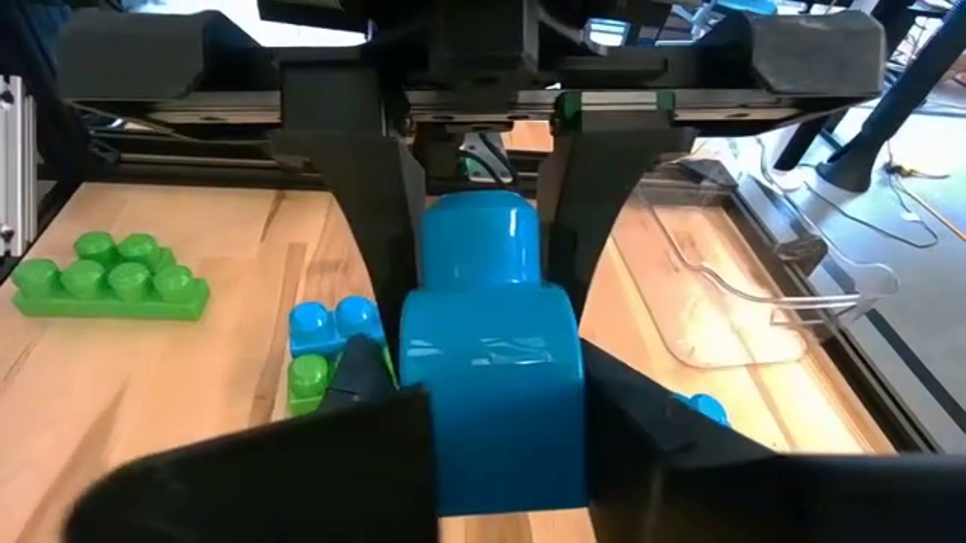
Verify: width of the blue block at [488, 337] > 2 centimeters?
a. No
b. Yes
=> b
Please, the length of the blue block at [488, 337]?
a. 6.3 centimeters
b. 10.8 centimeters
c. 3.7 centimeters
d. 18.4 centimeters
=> a
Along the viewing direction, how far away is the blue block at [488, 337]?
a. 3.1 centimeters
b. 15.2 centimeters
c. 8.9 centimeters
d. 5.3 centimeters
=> c
